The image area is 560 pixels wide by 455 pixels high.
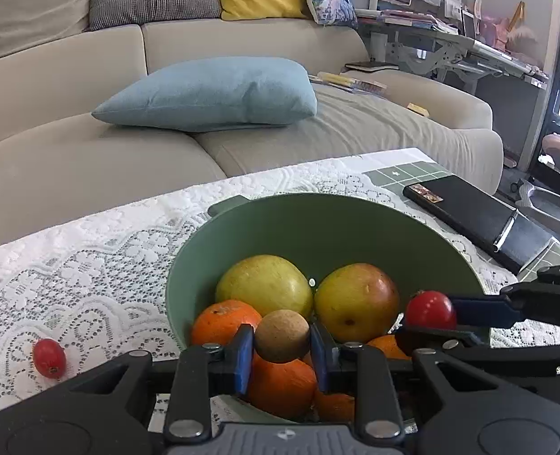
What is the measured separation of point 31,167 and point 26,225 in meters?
0.20

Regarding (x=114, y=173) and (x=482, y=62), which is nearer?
(x=114, y=173)

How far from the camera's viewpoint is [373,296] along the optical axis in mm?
213

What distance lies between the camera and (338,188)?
0.46 metres

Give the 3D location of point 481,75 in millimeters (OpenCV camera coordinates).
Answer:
(1176, -921, 1566)

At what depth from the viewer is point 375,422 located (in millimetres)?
59

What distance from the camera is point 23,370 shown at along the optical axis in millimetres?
194

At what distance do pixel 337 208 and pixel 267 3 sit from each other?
46.81 inches

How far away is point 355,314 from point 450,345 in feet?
0.29

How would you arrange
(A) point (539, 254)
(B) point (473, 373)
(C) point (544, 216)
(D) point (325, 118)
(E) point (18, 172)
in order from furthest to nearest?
(C) point (544, 216) → (D) point (325, 118) → (E) point (18, 172) → (A) point (539, 254) → (B) point (473, 373)

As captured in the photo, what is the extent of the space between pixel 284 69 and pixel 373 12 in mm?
999

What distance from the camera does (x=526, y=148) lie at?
172.3 cm

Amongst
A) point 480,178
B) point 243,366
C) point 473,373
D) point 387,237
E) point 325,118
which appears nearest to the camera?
point 473,373

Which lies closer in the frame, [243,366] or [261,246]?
[243,366]

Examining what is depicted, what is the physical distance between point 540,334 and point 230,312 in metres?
0.30

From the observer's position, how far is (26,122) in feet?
2.55

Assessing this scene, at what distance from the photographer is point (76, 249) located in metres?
0.33

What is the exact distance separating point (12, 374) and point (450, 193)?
0.57 meters

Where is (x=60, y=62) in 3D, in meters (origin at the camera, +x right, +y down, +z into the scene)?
(-0.693, -0.539, 0.796)

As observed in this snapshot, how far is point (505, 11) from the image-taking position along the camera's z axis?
1.46m

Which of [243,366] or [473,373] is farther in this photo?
[243,366]

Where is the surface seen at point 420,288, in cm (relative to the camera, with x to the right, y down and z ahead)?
(10.9, 4.6, 24.1)

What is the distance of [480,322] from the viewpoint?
0.507ft
